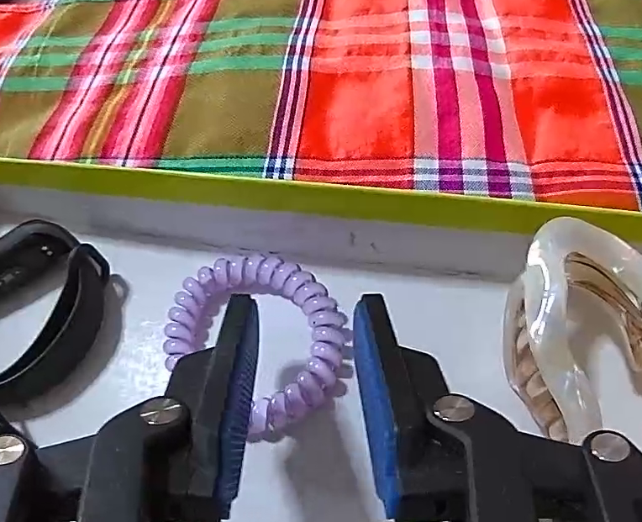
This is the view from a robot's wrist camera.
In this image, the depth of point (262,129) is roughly 18.4 cm.
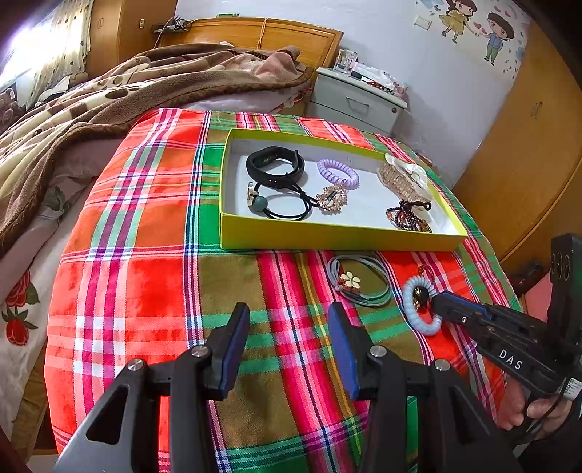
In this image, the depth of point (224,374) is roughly 6.8 cm.
